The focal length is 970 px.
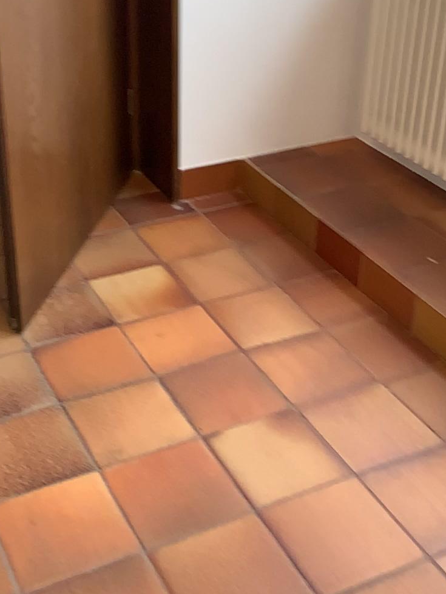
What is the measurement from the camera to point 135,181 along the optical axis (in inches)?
129

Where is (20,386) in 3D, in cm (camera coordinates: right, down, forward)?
(-49, 22, 238)

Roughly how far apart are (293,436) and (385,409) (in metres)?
0.25

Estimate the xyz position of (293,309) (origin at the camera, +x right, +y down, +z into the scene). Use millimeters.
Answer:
(199, 33, 2730)

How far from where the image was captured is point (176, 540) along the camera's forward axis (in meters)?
1.97

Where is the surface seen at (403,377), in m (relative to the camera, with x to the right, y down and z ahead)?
(0.45, 0.20, 2.47)

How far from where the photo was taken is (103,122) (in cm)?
306

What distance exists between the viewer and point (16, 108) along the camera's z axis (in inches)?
91.7

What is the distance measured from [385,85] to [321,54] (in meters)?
0.28

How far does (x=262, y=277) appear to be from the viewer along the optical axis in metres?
2.87

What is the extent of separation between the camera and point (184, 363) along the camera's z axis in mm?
2489

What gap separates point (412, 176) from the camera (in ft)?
10.3

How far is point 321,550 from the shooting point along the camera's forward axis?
1.97m

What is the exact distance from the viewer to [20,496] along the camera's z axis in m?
2.06
